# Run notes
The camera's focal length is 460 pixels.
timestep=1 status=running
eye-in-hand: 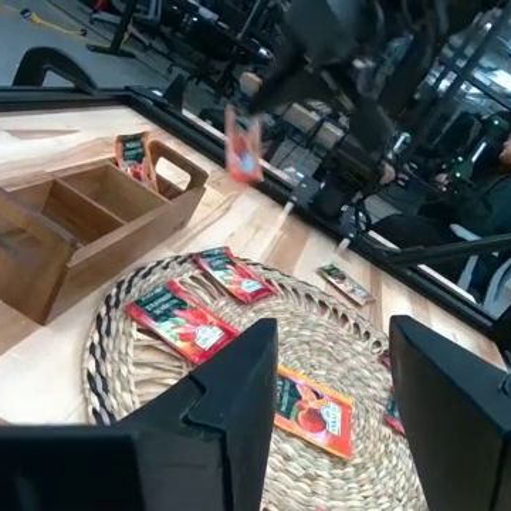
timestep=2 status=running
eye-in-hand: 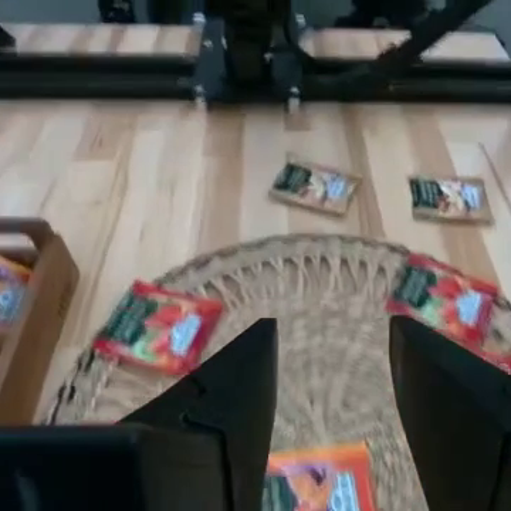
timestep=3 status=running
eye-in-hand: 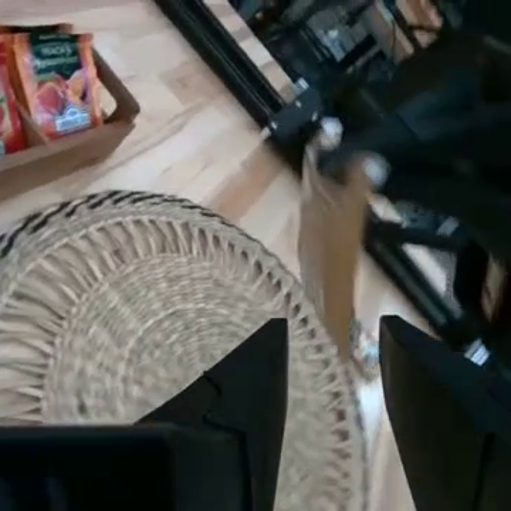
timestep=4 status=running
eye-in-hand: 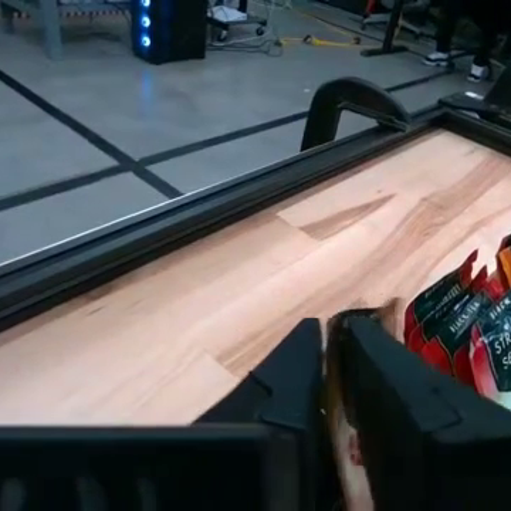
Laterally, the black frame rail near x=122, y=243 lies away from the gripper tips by 10.0 cm to the left.
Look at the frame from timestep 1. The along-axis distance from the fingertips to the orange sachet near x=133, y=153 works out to 36.8 cm.
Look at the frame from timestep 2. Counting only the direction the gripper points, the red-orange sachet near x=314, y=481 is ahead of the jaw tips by 12.3 cm.
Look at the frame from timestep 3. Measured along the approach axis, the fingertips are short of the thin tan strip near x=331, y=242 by 6.6 cm.
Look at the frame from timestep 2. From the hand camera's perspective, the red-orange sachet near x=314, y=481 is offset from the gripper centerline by 16.9 cm down.
